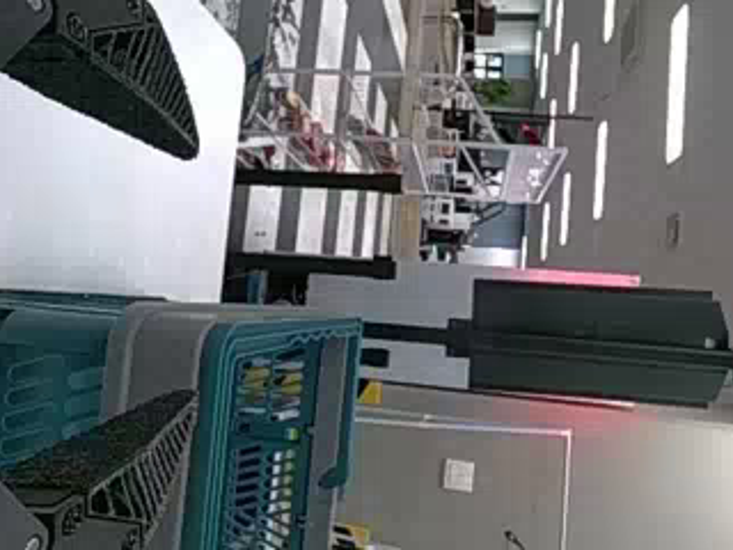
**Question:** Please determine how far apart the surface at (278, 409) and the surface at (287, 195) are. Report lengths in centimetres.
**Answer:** 248.1

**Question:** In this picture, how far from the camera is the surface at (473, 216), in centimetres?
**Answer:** 526.1

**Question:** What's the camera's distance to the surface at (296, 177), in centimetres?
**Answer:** 180.6

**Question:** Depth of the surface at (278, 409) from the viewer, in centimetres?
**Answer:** 54.1

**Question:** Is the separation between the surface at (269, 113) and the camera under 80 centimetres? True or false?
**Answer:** False

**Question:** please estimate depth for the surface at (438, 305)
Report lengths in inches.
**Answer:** 88.2

